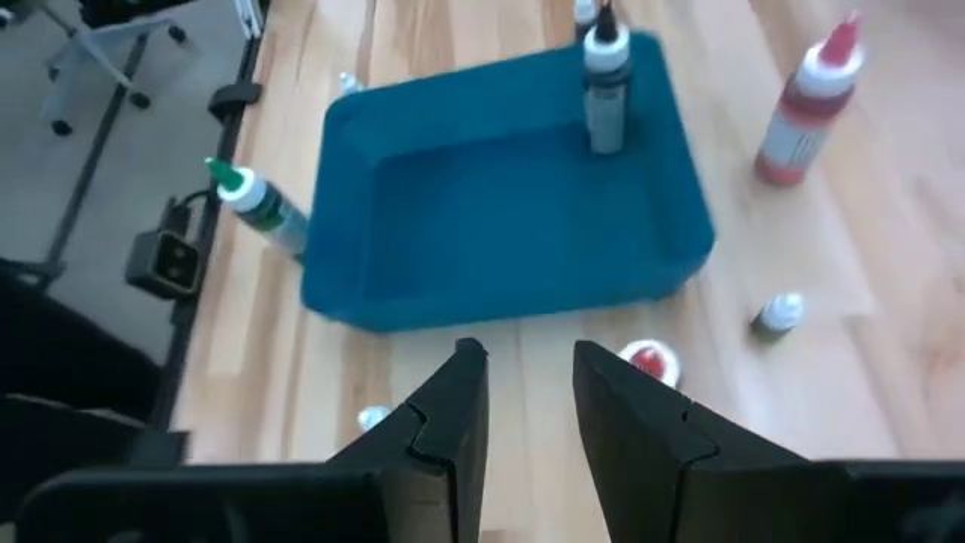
Is the tiny bottle seen at (819, 89) positioned to the left or right of the gripper in this frame? Format: JSON -> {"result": "right"}
Does the red cap seen at (842, 42) lie closer than 18 centimeters to the tips of the claw? Format: JSON -> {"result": false}
Along the gripper frame's vertical axis, how far is the tiny bottle seen at (819, 89) from where the gripper points in centimetres? Format: JSON Positive means up. -> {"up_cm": 5.7}
would 10 centimeters of forward travel leave the gripper short of the tiny bottle seen at (819, 89)
Format: JSON -> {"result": true}
